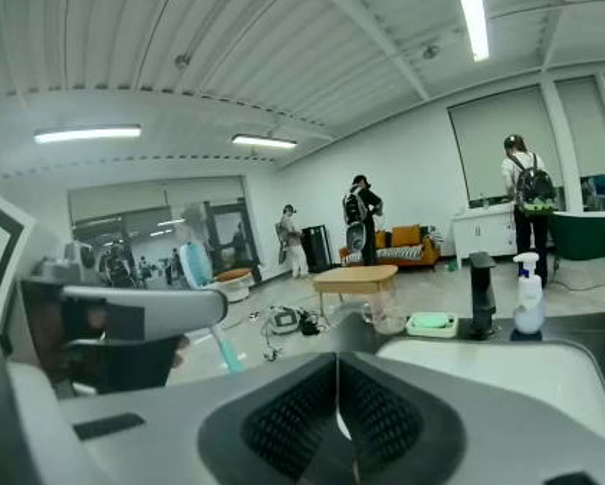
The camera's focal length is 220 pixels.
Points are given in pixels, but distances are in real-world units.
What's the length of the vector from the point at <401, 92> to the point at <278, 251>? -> 4.28 m
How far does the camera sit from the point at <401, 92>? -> 2.89 m
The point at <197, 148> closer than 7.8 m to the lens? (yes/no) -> yes
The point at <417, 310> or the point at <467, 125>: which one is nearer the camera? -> the point at <417, 310>
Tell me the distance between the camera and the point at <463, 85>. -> 2.32 m
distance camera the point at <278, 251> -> 5.46 m
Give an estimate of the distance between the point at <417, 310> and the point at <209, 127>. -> 3.86 m
